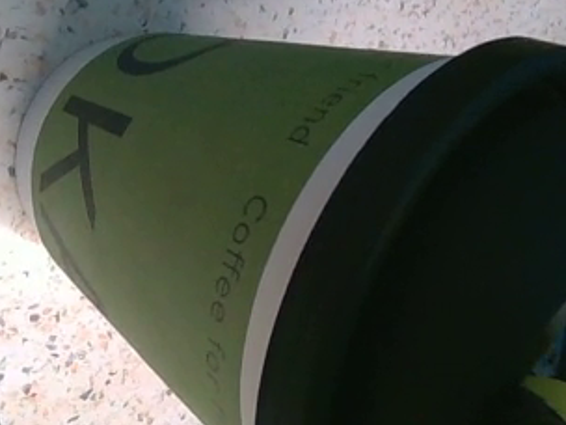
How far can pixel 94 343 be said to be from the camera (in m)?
0.202

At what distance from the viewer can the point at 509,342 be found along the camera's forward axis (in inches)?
3.44

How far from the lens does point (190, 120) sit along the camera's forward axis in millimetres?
119

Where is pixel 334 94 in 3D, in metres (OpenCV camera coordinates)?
(0.007, -0.017, 0.105)

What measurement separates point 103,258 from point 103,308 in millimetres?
16

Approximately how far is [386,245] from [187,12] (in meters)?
0.120

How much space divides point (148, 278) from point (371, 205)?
4.5cm

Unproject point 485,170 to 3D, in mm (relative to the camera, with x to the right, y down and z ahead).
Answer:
(26, -6, 95)

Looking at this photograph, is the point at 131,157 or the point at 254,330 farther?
the point at 131,157

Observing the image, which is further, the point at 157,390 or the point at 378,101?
the point at 157,390

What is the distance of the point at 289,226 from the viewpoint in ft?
0.312

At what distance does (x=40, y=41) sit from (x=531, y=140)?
0.113 m

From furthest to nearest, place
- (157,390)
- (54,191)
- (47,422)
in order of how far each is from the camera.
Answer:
(157,390) → (47,422) → (54,191)

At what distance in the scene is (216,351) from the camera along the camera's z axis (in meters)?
0.103

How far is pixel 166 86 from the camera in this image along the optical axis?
13.1cm

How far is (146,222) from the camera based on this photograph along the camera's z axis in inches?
4.66

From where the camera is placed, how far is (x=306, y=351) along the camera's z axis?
3.54 inches
